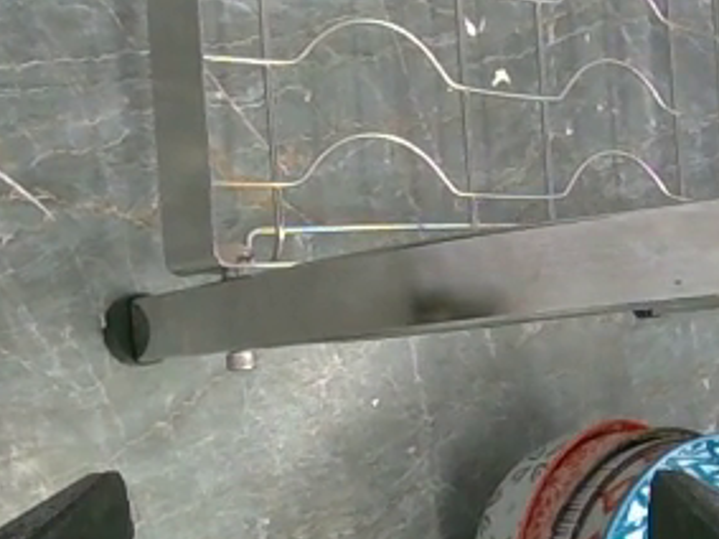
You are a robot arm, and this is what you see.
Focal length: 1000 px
- Which is at a greater distance from the camera, point x=661, y=395 or point x=293, y=90?
- point x=661, y=395
- So how far away from us is point x=229, y=166 in this picture?
- 35.3 cm
- Work out how far point x=473, y=430 is from the camera's viewpoint.
- 40.8 cm
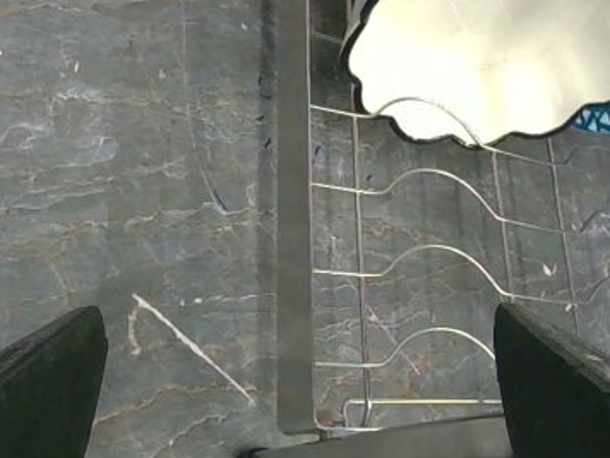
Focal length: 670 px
- Which is at a greater distance from the camera, point x=321, y=0 or point x=83, y=170?
- point x=321, y=0
- So how far away from us is point x=9, y=383 in this picture?
- 10.1 cm
- Work out how far point x=545, y=12 is from the camera's viewpoint.
- 30.7 cm
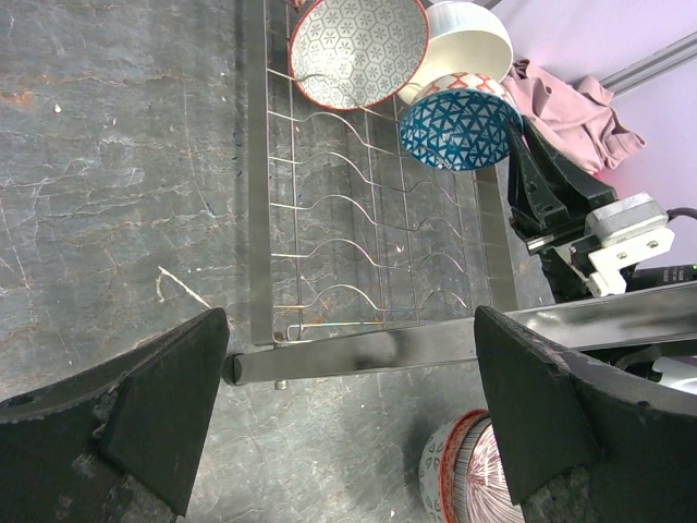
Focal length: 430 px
- Which is at a greater distance from the camera, point x=428, y=147 or point x=460, y=341?
- point x=428, y=147
- So how far away from us is point x=88, y=494 in this picture?
- 7.2 cm
- Work out how far point x=418, y=314 is from the camera's viewpoint.
- 44.8 cm
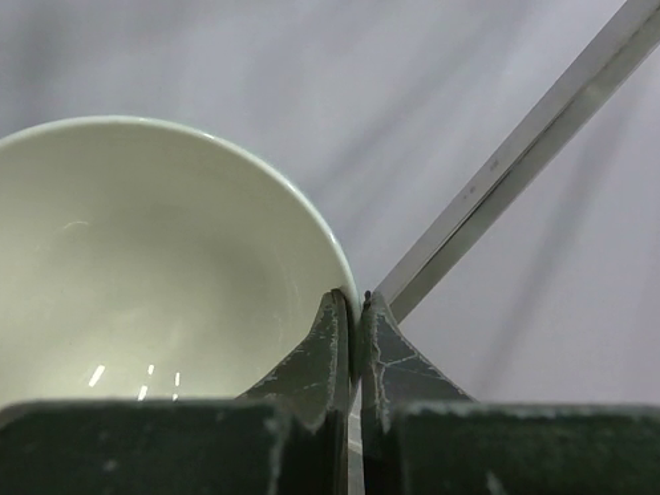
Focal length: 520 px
- Which is at a greater distance from the camera, point x=80, y=325 or point x=43, y=12?
- point x=43, y=12
- So how far away from us is point x=492, y=182 in this picture?
- 16.4 cm
- Work out how far point x=425, y=392 is from the camera's viewpoint.
- 7.9 cm
